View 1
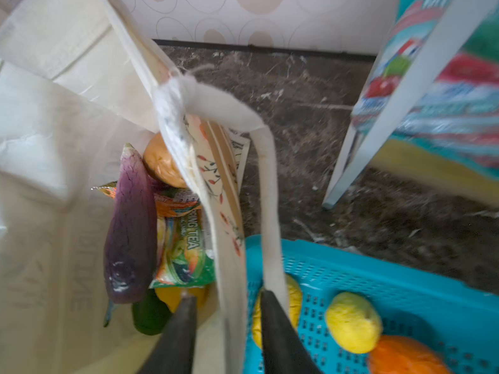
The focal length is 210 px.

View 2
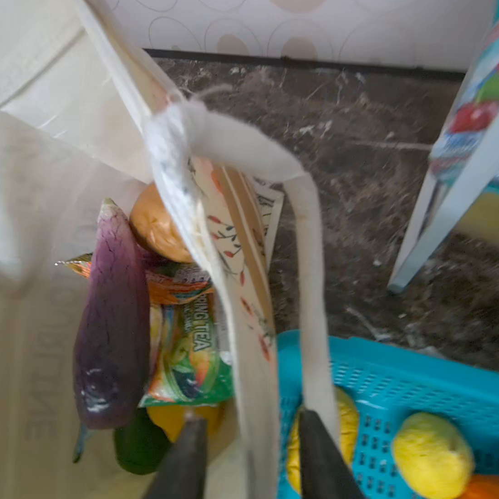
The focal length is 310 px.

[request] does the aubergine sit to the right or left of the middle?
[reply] Left
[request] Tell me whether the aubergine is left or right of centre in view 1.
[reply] Left
